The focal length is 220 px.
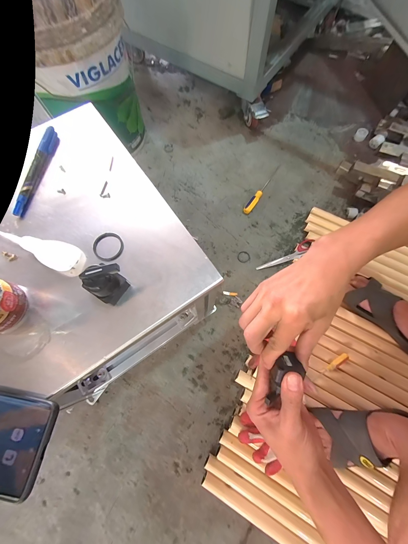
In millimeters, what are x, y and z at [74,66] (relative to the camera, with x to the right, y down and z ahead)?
(-285, -453, 491)

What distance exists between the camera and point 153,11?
685 mm

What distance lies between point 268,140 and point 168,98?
42.1cm

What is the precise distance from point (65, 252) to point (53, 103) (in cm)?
57.2

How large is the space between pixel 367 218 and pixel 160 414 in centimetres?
56.0

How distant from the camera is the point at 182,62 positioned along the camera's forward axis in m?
0.714

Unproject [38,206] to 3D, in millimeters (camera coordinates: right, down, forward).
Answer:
(-209, -83, 282)

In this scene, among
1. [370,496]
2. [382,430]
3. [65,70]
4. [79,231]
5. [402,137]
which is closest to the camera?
[79,231]

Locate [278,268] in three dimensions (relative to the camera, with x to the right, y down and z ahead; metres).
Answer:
(0.211, -0.009, 0.633)

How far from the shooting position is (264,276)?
0.626 m

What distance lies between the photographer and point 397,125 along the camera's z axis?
0.728 meters

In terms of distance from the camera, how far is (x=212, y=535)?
45.5 centimetres

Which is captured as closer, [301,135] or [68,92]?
[68,92]

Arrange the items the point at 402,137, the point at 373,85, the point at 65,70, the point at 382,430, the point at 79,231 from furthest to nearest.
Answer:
the point at 373,85, the point at 402,137, the point at 65,70, the point at 382,430, the point at 79,231

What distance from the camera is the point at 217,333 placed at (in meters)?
0.582

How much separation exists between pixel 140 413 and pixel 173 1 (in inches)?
43.14

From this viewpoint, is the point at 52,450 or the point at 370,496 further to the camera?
the point at 52,450

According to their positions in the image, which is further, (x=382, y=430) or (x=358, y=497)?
(x=358, y=497)

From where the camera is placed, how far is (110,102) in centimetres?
59.1

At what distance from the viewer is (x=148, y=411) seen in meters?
0.528

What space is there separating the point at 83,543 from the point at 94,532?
2.9 cm

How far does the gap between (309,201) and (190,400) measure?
665mm

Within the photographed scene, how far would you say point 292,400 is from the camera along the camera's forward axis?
9.35 inches
